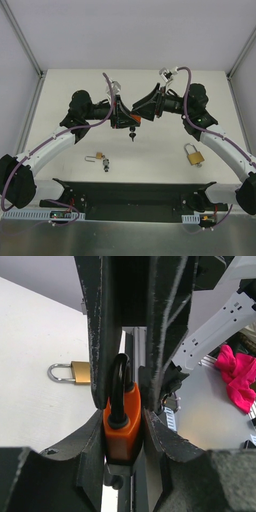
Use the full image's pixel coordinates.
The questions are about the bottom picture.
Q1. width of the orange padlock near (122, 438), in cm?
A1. 2.1 cm

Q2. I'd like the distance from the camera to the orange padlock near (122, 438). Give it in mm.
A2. 106 mm

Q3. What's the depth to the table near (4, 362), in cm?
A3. 45.6 cm

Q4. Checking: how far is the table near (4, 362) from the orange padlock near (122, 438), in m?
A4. 0.447 m

